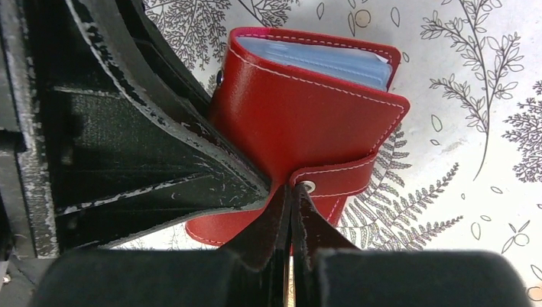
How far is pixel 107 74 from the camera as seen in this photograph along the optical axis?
7.7cm

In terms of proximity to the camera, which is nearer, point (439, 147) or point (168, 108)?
point (168, 108)

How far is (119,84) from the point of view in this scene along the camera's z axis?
76 millimetres

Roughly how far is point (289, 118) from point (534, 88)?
0.106m

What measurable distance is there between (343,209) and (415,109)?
6.4cm

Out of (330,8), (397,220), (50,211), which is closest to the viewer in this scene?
(50,211)

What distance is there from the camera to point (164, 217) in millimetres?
128

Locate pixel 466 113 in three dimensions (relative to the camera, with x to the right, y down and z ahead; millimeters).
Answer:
(89, -18, 143)

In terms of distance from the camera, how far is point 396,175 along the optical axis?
162 millimetres

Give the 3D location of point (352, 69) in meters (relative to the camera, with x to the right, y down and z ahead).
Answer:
(0.032, -0.033, 0.127)

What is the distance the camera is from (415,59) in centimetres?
14.3

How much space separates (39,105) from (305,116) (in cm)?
8.2

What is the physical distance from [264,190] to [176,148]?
0.045m

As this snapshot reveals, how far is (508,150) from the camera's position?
0.467ft

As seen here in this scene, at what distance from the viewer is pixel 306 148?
0.445 feet

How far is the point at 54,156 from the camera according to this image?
8.5 centimetres

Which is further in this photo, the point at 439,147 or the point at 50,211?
the point at 439,147

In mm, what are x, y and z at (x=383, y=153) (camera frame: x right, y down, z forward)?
(56, 0, 160)

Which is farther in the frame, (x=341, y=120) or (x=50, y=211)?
(x=341, y=120)

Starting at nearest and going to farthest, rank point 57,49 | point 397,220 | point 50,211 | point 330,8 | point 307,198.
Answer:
point 57,49 < point 50,211 < point 307,198 < point 330,8 < point 397,220

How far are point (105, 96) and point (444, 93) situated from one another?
0.439ft

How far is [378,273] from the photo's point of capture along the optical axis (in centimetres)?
3.2

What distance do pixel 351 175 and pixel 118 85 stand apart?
0.330ft
